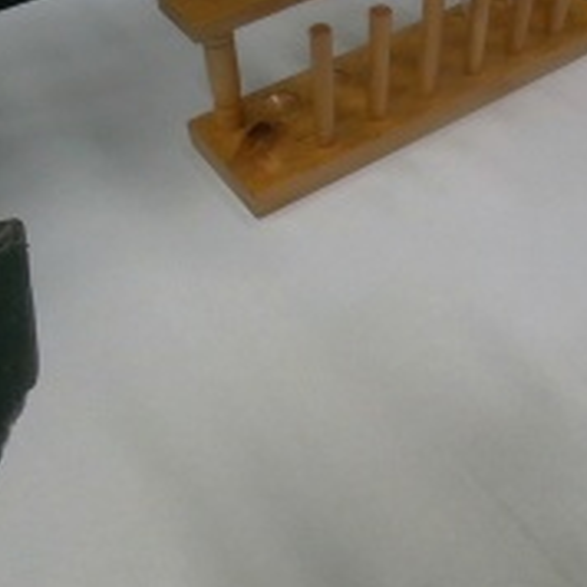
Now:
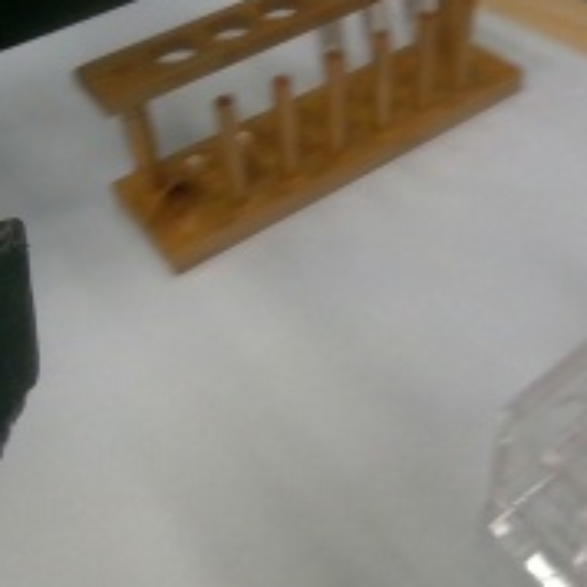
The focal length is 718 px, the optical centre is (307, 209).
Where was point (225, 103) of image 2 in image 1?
[323, 31]
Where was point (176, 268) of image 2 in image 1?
[257, 212]
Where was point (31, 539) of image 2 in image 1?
[119, 485]
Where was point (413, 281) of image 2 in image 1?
[515, 232]
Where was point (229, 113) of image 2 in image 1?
[324, 43]
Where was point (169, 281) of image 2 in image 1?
[251, 226]
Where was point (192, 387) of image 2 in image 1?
[283, 334]
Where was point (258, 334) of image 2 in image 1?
[351, 282]
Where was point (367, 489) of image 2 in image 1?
[479, 447]
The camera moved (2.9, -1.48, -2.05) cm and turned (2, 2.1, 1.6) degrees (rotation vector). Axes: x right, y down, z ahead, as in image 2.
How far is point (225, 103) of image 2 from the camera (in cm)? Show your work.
Same point in image 1: (323, 31)
Lens distortion: small
Without the rotation = (323, 31) rotated by (-2, -2.1, -1.6) degrees = (292, 57)
Shift in x = 292 - 225 = 67 px
Pixels from centre = 292 - 307 = -15 px
Depth = (focal length × move right - pixels from centre × move ahead) / shift = (718 × 2.9 - (-15) × (-2.05)) / 67 = (2082.2 - 30.75) / 67 = 2051.45 / 67 = 30.6 cm
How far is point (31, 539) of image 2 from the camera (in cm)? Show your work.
Same point in image 1: (119, 485)
Lens distortion: small
Without the rotation = (119, 485) rotated by (-2, -2.1, -1.6) degrees = (96, 523)
Shift in x = 96 - 31 = 65 px
Pixels from centre = 96 - 307 = -211 px
Depth = (focal length × move right - pixels from centre × move ahead) / shift = (718 × 2.9 - (-211) × (-2.05)) / 65 = (2082.2 - 432.55) / 65 = 1649.65 / 65 = 25.4 cm
